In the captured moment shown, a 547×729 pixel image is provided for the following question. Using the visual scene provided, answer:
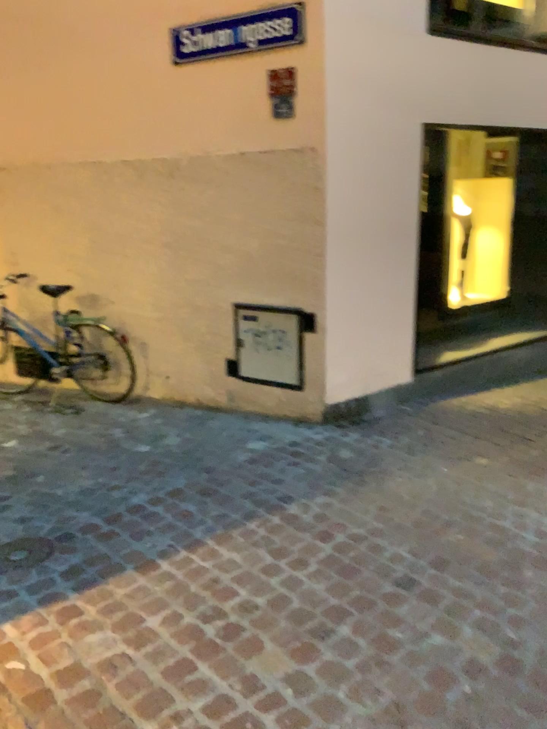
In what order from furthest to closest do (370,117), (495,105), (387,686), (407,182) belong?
(495,105) → (407,182) → (370,117) → (387,686)

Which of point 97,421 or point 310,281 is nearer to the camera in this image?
point 310,281

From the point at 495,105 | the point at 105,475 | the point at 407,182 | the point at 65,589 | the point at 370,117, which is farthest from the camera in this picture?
the point at 495,105

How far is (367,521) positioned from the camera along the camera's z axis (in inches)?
107

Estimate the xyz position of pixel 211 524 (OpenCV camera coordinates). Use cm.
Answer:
(-27, 75, 272)

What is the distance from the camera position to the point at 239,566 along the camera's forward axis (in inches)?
94.0

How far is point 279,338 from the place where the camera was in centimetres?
395

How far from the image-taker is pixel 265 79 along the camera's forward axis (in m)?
3.57

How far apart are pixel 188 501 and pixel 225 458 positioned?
541 mm

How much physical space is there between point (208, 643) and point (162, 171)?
313cm

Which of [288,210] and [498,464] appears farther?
[288,210]

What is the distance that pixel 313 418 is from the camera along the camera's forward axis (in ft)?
12.9

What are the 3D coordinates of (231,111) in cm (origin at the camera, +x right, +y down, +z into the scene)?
(-26, -151, 374)

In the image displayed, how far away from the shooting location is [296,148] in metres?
3.58

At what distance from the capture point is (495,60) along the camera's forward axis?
4.07 metres

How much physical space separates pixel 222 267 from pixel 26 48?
2.32 meters

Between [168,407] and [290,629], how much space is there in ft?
8.80

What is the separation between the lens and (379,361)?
407cm

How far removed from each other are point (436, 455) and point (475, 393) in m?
1.21

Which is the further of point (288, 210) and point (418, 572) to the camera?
point (288, 210)

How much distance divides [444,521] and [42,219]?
3.86 metres

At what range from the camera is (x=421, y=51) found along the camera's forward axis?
371cm

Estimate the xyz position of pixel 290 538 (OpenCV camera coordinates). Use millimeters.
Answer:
(78, 773, 2592)
